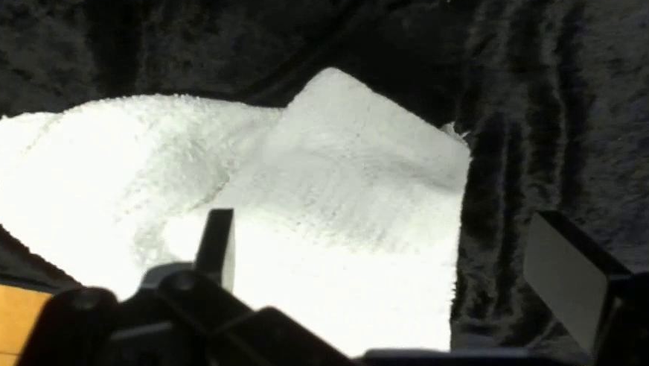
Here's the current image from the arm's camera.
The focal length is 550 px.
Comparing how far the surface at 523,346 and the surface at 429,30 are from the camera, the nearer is the surface at 429,30.
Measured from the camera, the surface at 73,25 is 0.20m away.
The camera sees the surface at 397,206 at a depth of 0.20m.
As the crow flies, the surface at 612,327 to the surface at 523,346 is 0.24m.
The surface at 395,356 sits 0.10m from the camera.
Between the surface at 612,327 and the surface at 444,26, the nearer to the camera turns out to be the surface at 612,327.
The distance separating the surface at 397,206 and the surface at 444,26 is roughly 0.08m.
